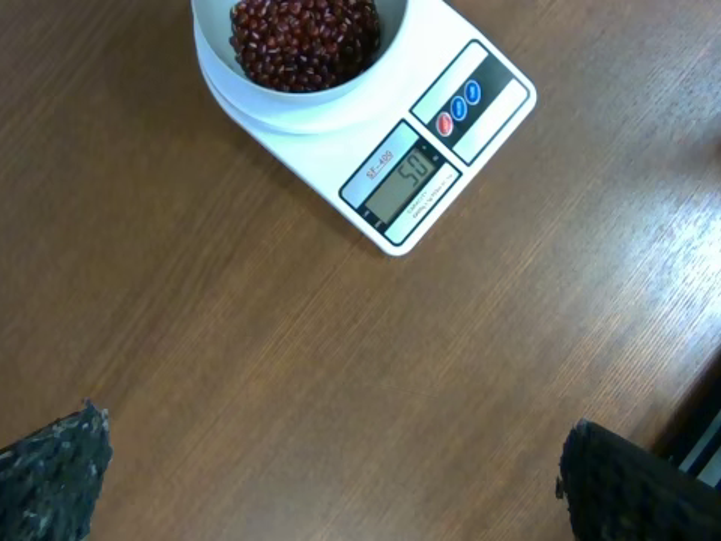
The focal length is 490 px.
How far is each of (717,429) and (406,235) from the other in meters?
0.244

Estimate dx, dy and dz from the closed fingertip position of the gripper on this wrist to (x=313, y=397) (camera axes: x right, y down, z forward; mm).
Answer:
(-29, 55, 245)

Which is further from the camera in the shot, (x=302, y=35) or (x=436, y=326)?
(x=436, y=326)

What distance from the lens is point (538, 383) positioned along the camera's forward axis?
0.345m

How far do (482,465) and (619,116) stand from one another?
0.266 m

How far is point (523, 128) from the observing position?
0.352 metres

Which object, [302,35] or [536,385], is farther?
[536,385]

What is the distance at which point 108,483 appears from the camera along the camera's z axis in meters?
0.334

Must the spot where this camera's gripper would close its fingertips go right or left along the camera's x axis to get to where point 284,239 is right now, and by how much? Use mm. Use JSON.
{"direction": "left", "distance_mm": 50}

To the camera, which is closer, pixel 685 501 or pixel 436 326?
pixel 685 501

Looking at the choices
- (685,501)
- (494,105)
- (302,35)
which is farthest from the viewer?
(494,105)

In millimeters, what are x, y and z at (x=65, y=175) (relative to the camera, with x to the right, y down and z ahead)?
(-214, -69, 344)

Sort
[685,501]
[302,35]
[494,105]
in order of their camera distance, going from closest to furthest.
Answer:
[685,501] → [302,35] → [494,105]

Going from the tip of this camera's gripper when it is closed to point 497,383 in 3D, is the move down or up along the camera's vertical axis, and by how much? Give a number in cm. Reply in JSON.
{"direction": "down", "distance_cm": 4.5}

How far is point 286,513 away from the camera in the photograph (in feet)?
1.104

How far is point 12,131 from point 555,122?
393 mm

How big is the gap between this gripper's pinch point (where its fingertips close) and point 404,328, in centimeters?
25.2

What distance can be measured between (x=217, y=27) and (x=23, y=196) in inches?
7.53

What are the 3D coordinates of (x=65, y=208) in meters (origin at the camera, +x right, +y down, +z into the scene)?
(-0.213, -0.045, 0.343)

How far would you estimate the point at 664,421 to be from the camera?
347 mm

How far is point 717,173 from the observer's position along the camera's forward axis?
0.354m

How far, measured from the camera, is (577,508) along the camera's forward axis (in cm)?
9.3

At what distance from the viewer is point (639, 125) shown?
0.354 metres

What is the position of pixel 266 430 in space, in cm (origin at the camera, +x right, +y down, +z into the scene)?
(-6.6, 11.2, 33.9)

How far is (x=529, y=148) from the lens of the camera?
0.352 metres

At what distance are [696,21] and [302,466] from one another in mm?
426

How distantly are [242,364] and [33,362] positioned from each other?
0.492 feet
